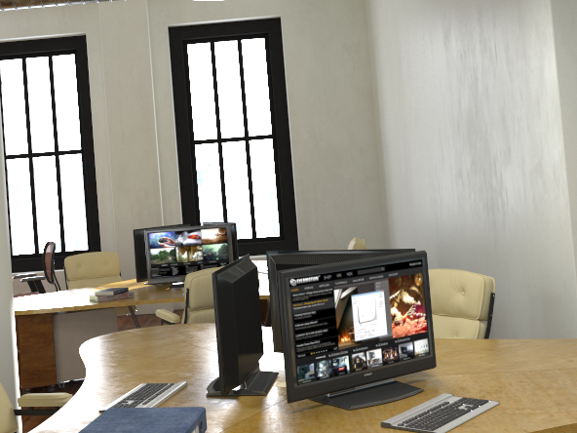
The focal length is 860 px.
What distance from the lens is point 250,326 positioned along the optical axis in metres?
3.96

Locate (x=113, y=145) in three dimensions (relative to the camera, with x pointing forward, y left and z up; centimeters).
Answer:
(1161, 239, 96)

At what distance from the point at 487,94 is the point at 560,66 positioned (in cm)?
141

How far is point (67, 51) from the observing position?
12.1 metres

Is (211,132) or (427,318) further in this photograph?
(211,132)

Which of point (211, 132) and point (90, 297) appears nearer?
point (90, 297)

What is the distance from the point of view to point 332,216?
12033 mm

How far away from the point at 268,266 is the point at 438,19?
4.21 m

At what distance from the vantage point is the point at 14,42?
1191cm

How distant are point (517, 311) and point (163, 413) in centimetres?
420

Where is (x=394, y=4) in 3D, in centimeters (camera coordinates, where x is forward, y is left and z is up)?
(983, -118, 240)

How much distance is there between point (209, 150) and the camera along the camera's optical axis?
63.7 feet

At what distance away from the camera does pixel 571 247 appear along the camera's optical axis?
5.17 m

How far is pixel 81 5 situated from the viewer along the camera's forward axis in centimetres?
1175

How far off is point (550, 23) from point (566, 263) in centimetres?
139

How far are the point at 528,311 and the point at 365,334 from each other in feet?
9.05

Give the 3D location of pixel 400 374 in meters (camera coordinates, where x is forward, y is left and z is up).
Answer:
(3.74, -0.46, -0.66)

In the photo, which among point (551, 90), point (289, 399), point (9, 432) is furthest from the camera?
point (551, 90)

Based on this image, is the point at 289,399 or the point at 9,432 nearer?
the point at 289,399

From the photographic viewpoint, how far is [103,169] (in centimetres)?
1185

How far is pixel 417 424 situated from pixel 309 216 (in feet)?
29.2

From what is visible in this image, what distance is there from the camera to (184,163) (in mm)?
12091

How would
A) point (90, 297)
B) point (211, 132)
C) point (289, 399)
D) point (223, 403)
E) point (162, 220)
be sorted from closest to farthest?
point (289, 399), point (223, 403), point (90, 297), point (162, 220), point (211, 132)
